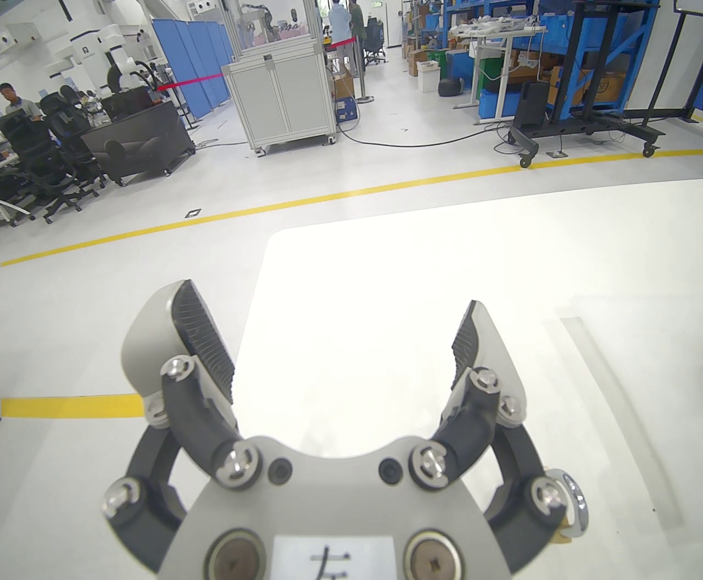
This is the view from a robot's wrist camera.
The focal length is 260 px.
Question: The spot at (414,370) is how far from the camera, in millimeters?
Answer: 269

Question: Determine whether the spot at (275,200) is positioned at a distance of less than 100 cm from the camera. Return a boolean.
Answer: False

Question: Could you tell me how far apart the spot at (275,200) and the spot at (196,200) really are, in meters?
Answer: 0.905

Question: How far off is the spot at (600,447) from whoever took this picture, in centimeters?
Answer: 19.6

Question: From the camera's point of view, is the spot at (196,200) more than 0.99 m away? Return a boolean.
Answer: True

